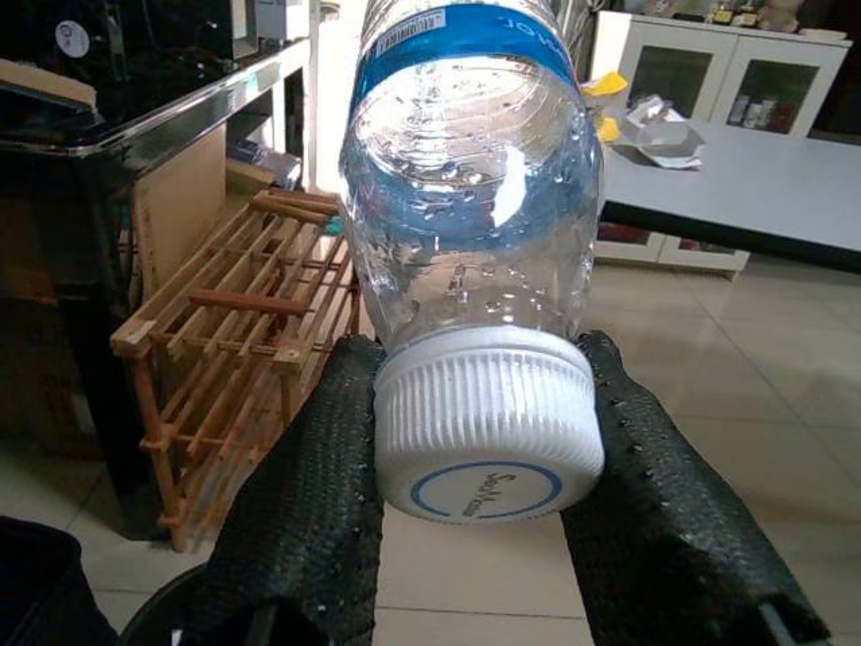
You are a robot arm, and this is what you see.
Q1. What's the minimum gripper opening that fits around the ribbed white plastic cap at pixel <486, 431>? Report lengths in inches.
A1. About 1.1 inches, judging by the image.

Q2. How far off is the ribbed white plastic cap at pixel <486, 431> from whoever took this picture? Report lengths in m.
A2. It's roughly 0.062 metres from the lens.

